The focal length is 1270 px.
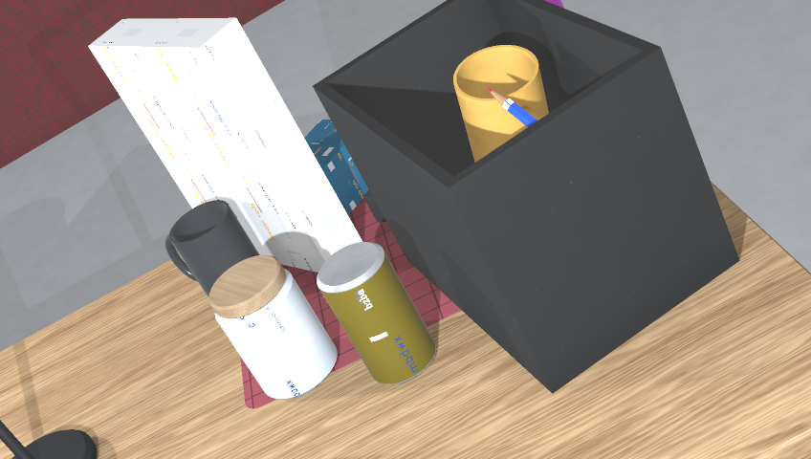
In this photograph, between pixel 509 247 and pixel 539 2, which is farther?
pixel 539 2

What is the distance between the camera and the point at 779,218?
252.5 cm

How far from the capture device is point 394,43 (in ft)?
3.965

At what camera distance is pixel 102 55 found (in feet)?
4.417

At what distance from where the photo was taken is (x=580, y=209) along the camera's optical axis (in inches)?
39.49

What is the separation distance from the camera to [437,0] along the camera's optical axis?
4.123 meters

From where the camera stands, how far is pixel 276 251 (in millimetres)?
1397

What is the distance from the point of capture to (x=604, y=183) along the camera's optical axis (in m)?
1.003

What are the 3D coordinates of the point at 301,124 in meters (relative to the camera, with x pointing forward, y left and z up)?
(3.816, 0.311, 0.314)

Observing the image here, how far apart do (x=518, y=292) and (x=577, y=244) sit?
0.199 feet

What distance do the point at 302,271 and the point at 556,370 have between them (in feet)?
1.361

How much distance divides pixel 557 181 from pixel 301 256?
45.0cm

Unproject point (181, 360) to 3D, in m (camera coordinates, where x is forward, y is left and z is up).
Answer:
(1.346, 0.237, -0.139)

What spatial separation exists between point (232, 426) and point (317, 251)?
0.707ft

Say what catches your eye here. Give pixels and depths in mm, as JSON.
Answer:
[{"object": "jar", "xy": [273, 327], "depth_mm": 1157}, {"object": "can", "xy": [376, 313], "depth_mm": 1108}]

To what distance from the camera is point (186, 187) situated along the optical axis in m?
1.439

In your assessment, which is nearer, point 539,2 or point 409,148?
point 409,148

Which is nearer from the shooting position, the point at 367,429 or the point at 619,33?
the point at 619,33
